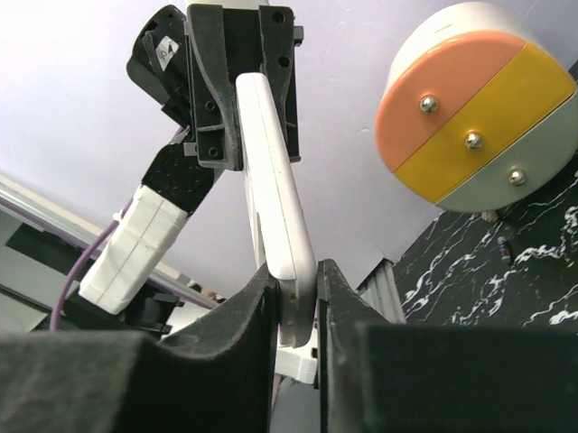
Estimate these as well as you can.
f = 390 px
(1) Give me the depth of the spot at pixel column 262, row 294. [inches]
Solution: Approximately 4.1 inches.
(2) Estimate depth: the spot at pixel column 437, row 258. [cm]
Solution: Approximately 64.0 centimetres.
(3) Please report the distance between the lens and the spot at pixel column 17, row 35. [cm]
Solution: Approximately 68.4 centimetres.
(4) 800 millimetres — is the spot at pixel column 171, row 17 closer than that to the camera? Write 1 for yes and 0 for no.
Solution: 1
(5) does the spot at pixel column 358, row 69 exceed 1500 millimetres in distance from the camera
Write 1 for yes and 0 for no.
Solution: 0
